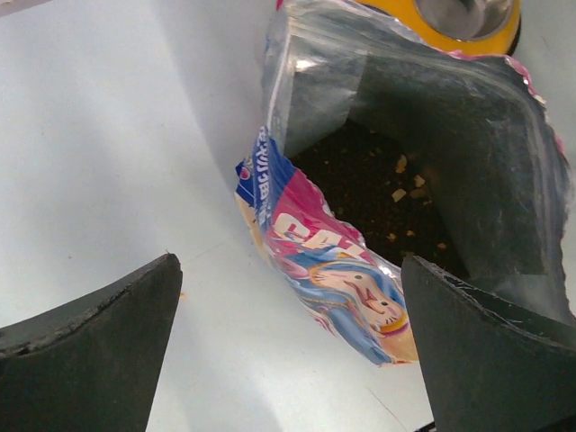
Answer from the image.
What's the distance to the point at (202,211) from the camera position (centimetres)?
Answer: Approximately 49.5 cm
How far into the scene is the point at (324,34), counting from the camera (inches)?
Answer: Approximately 8.7 in
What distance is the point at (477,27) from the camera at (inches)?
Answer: Approximately 21.1 in
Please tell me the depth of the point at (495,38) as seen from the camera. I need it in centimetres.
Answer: Approximately 50.4 cm
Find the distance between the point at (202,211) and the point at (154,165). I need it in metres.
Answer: Approximately 0.088 m
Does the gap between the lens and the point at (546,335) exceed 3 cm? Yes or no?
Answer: Yes
